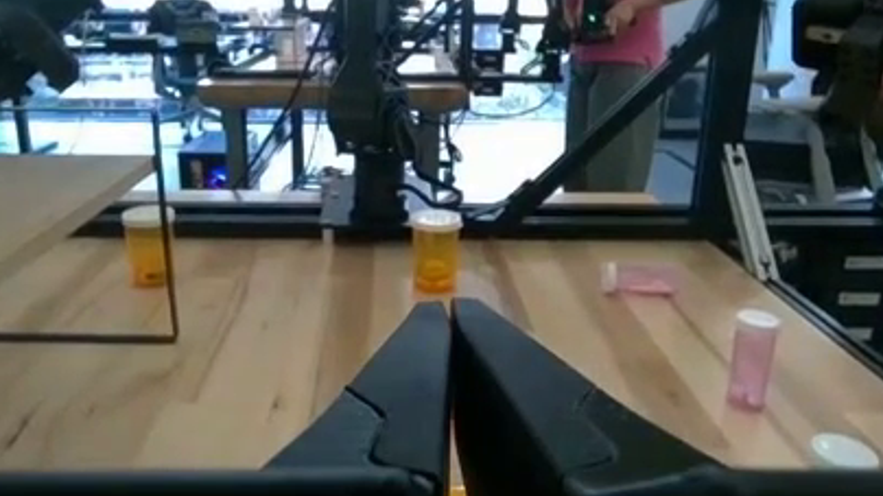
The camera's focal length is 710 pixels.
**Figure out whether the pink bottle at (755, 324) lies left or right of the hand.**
right

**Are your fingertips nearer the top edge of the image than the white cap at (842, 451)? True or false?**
true

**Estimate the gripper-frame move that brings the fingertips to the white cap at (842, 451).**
right 201 millimeters; down 160 millimeters; forward 169 millimeters

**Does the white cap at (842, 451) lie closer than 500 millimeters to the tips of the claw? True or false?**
true

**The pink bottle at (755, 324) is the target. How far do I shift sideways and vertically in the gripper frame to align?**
right 225 millimeters; down 166 millimeters

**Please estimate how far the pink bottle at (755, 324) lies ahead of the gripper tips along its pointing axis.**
298 millimeters

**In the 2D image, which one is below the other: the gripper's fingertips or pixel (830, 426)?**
pixel (830, 426)

